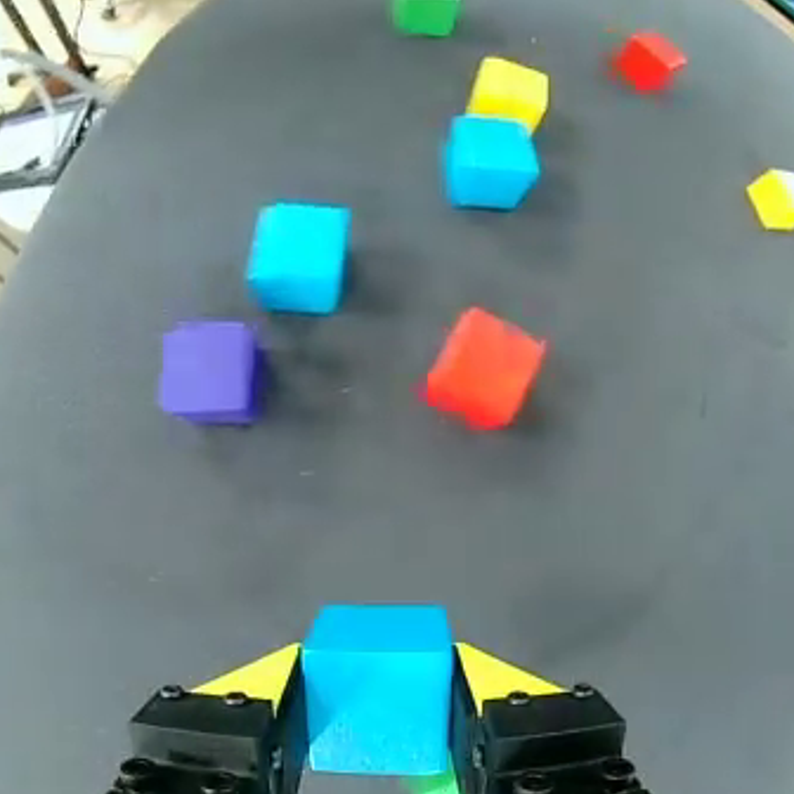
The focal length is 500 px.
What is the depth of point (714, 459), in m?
0.20
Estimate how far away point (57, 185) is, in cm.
17.6
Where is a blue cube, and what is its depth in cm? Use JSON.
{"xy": [298, 251], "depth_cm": 15.5}
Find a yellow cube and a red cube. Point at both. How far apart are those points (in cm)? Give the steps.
Yellow cube: at (509, 90), depth: about 16.9 cm
Red cube: at (483, 374), depth: about 16.0 cm
Gap in the image plane: about 13.7 cm
Depth gap = 16.9 - 16.0 = 0.9 cm
Distance = sqrt(gap in the image plane^2 + depth gap^2) = sqrt(13.7^2 + 0.9^2) = 13.7 cm
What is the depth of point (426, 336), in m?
0.19
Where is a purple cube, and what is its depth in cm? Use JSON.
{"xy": [209, 379], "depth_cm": 15.1}
